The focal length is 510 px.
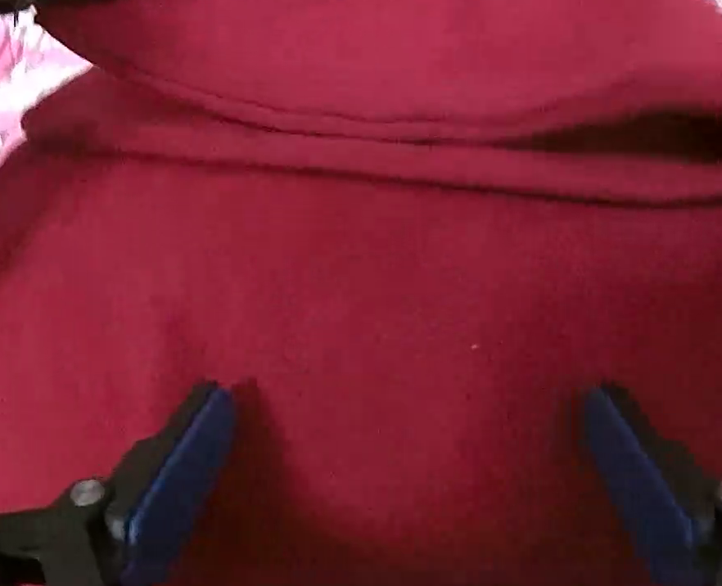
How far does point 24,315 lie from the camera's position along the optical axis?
0.531 feet

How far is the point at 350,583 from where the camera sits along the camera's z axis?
0.100 m

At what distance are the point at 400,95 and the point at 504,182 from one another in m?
0.044

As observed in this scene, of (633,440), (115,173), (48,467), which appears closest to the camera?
(633,440)

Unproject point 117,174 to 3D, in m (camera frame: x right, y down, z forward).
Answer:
(-0.106, -0.048, 0.193)

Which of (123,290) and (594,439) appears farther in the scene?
(123,290)

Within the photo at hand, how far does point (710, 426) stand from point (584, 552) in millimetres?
43

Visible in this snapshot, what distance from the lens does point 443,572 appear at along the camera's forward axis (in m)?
0.097

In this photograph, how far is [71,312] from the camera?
15.7 centimetres

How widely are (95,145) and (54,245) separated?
0.177 ft

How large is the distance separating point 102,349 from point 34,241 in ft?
0.265

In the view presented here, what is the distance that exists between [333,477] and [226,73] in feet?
0.464

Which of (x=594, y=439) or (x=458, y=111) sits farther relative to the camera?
(x=458, y=111)

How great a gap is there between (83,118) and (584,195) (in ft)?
0.725

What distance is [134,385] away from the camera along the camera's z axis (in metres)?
0.136

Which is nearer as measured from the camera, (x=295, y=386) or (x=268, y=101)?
(x=295, y=386)

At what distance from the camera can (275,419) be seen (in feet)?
0.404

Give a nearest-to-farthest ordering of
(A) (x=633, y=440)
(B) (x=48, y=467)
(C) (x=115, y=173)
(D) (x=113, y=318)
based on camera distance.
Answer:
(A) (x=633, y=440)
(B) (x=48, y=467)
(D) (x=113, y=318)
(C) (x=115, y=173)

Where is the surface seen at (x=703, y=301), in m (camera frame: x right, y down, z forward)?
(0.092, 0.004, 0.113)

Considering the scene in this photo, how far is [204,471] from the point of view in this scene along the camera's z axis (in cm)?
9.8

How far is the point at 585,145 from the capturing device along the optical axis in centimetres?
13.7

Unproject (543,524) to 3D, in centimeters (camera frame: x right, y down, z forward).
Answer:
(3.9, 5.2, 9.8)

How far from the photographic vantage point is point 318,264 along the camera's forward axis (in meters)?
0.144
